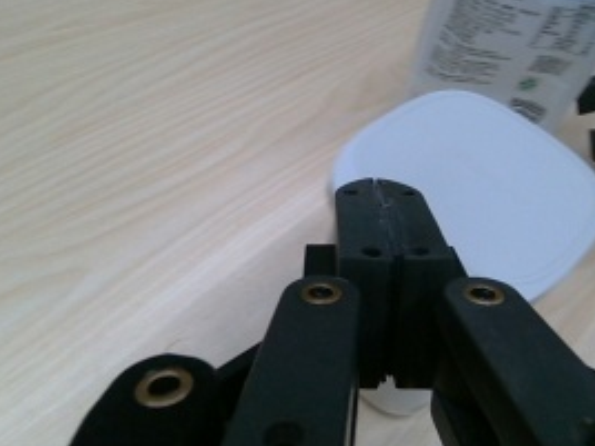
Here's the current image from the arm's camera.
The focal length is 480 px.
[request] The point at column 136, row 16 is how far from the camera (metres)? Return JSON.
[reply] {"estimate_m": 0.376}
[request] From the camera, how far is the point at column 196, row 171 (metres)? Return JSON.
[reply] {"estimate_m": 0.287}
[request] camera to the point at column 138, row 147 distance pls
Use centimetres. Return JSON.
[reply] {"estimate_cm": 29.4}
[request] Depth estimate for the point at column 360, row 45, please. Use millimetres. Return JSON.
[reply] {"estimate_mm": 388}
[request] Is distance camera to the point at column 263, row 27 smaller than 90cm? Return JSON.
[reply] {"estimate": true}
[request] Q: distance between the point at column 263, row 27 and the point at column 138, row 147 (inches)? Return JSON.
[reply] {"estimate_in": 6.3}
